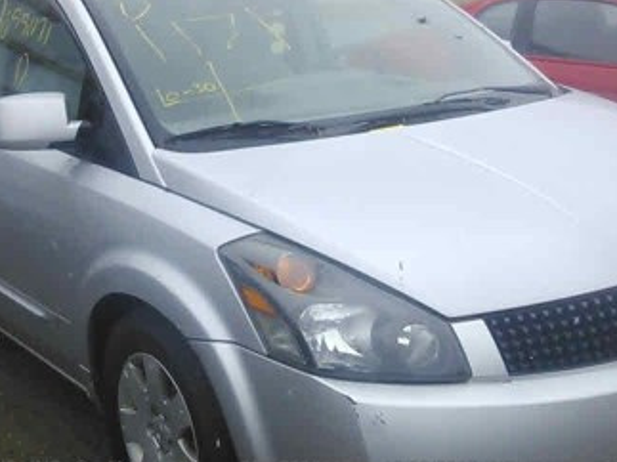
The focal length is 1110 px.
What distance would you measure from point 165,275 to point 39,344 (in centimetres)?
103

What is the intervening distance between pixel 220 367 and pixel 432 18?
1.95 metres

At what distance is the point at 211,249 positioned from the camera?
8.99ft

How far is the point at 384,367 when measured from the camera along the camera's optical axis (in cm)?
249

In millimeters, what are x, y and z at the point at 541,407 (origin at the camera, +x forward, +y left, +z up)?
(2474, -509, -388)

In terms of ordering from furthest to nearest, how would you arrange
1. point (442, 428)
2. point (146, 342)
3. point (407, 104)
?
point (407, 104)
point (146, 342)
point (442, 428)

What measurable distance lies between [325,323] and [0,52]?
6.46ft

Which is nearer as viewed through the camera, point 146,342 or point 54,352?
point 146,342

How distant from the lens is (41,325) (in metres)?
3.60

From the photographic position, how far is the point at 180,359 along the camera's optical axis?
9.16 feet

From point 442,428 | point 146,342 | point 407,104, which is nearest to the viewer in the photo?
point 442,428

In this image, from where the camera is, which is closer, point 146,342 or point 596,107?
point 146,342

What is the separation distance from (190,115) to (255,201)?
568mm

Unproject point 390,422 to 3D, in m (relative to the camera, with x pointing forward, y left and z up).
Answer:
(2.43, -0.18, -0.42)

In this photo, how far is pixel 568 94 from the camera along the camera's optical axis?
3.95m

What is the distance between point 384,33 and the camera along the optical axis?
389 cm

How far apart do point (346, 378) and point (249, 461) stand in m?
0.37

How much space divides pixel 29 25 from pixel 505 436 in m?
2.22

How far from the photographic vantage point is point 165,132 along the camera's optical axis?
3.15m

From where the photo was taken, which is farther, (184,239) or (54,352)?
(54,352)

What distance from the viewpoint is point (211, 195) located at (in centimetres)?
287

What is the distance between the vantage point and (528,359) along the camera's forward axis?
254cm

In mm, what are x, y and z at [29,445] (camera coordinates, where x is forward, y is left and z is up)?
(3799, 972, -749)
